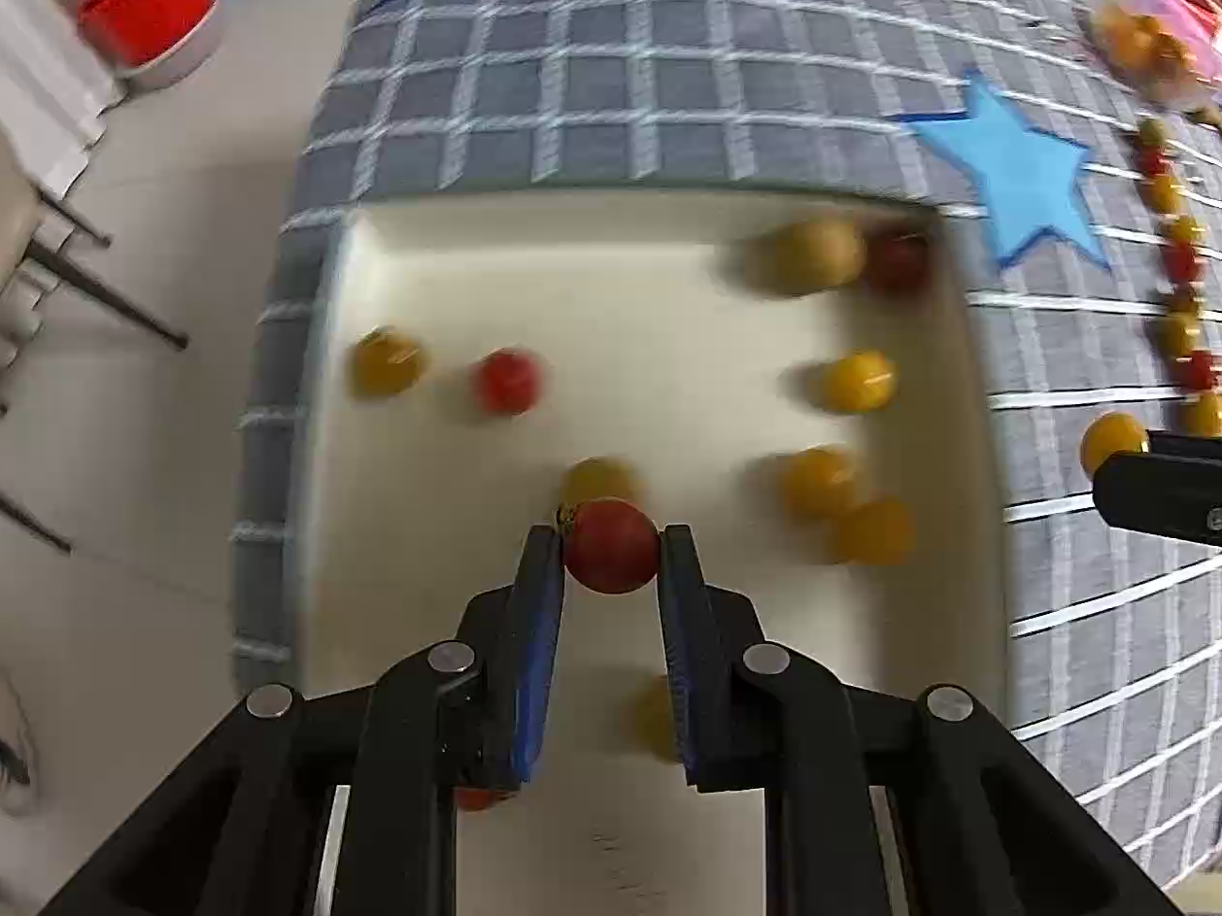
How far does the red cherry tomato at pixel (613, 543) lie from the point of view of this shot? 0.114 m.
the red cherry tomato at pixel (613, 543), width 0.019 m.
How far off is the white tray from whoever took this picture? 0.143 m.
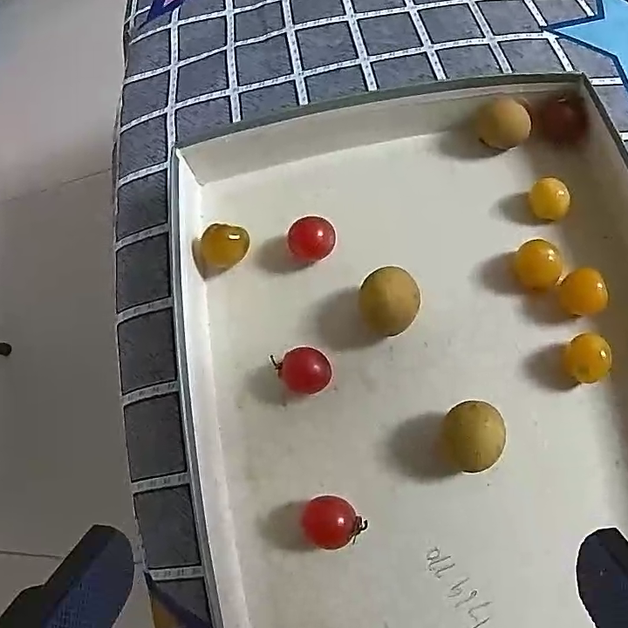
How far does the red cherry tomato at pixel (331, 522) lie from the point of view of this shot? 0.198 m.
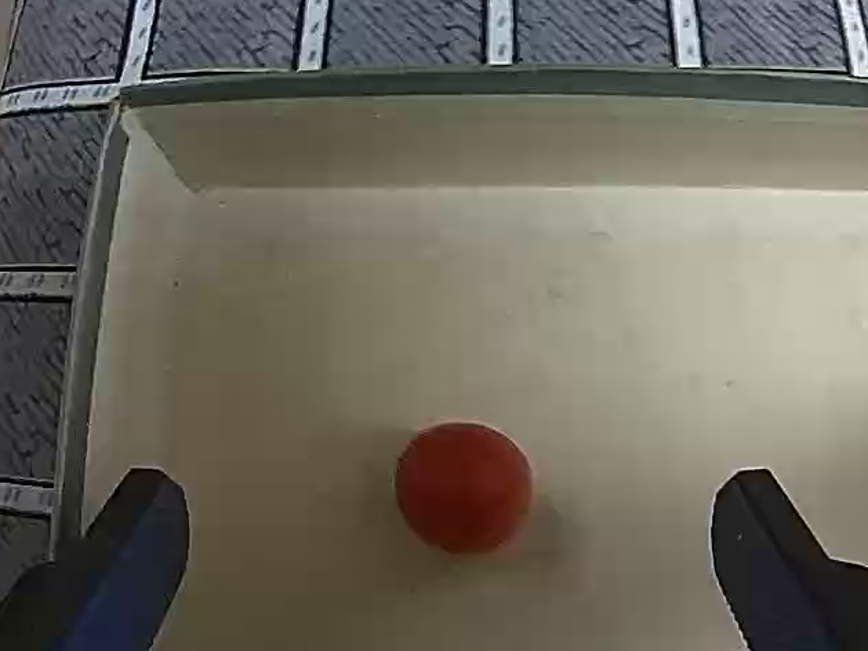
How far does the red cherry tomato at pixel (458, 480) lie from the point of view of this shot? 0.124 m.
